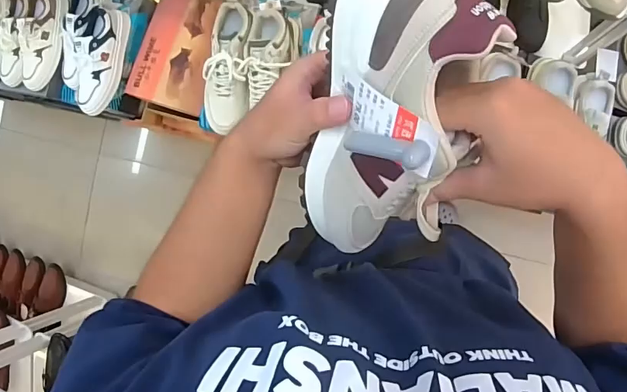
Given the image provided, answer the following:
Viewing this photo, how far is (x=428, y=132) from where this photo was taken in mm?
290

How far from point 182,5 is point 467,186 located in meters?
1.07

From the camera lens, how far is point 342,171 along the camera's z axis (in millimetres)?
369

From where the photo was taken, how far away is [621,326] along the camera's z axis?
1.012ft

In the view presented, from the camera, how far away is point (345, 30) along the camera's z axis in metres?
0.30

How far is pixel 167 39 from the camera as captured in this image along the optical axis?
3.769 feet

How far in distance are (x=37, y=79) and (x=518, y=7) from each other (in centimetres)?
120.0

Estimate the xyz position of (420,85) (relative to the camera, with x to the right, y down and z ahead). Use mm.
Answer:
(64, -66, 278)

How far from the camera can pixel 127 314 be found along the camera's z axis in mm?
389

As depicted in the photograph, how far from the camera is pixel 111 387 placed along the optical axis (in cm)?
26.9

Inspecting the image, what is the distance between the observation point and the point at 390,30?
281 millimetres

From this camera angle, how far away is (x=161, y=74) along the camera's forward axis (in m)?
1.15

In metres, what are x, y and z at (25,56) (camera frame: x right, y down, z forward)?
(-0.762, -0.369, 1.059)

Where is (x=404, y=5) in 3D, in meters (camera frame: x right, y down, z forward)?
(0.055, -0.115, 0.271)

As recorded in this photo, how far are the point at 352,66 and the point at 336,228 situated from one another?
145mm
